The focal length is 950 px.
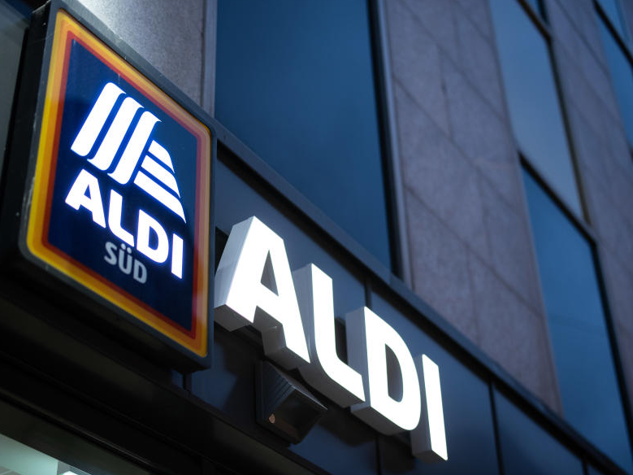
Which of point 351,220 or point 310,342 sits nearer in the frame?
point 310,342

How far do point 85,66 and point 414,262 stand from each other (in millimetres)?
5125

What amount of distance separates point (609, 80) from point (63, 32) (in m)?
16.2

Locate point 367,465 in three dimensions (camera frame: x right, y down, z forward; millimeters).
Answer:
(385, 1714, 7156)

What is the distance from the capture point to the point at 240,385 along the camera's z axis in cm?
607

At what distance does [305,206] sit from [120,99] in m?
2.24

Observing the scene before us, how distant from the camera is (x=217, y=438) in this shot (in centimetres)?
584

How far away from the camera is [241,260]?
609 cm

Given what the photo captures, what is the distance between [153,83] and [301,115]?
2.95 metres

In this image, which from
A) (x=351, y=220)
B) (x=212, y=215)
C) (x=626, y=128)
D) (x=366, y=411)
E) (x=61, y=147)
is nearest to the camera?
(x=61, y=147)

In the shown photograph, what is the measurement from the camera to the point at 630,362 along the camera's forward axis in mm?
14514

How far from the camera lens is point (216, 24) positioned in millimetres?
7921

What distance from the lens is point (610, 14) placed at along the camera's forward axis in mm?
22101

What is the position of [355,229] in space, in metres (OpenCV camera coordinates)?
(0.37, -0.07, 9.07)

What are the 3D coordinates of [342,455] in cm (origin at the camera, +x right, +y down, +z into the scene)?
(19, 157, 688)

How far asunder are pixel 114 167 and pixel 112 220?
347 millimetres

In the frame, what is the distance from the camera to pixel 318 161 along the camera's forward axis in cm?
881

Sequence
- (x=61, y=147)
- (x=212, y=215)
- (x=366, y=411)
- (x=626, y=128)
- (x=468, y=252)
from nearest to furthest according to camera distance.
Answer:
(x=61, y=147) < (x=212, y=215) < (x=366, y=411) < (x=468, y=252) < (x=626, y=128)

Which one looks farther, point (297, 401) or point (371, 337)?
point (371, 337)

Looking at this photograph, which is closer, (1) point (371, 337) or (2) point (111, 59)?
(2) point (111, 59)

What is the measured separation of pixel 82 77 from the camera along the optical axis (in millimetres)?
5261

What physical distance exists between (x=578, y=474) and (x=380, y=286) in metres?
4.14

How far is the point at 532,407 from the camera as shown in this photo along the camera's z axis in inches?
400
